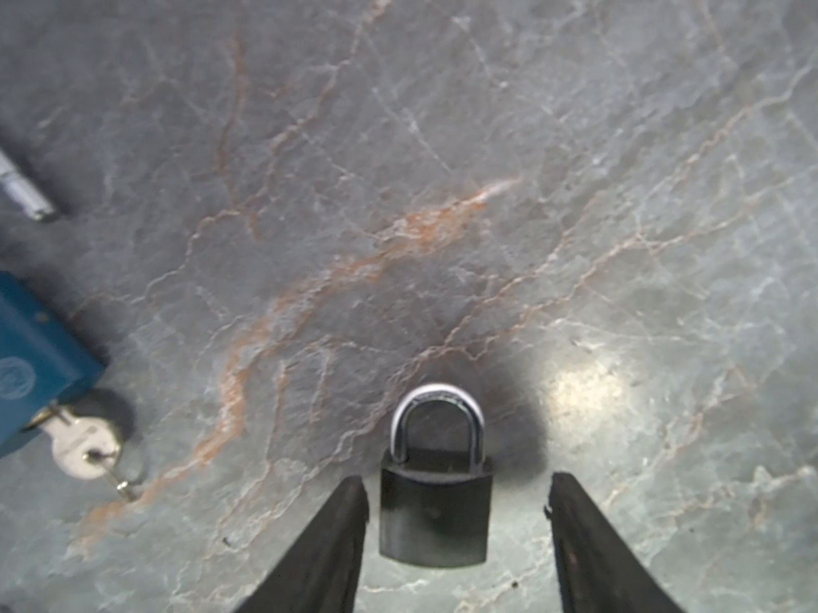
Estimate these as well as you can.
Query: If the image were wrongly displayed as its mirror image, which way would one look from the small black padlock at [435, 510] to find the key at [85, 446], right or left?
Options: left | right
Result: right
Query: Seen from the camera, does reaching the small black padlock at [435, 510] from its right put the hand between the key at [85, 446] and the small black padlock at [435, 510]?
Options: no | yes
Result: no
